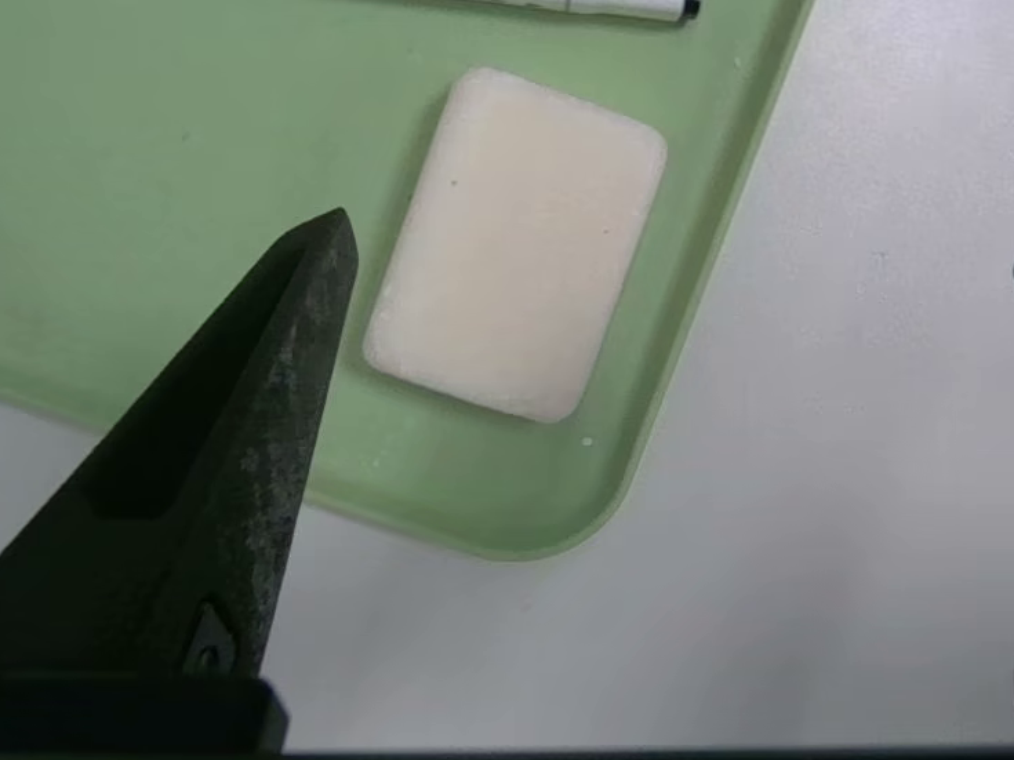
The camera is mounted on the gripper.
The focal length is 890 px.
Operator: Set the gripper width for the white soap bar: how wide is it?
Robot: 0.058 m
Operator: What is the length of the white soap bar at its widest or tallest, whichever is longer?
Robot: 0.084 m
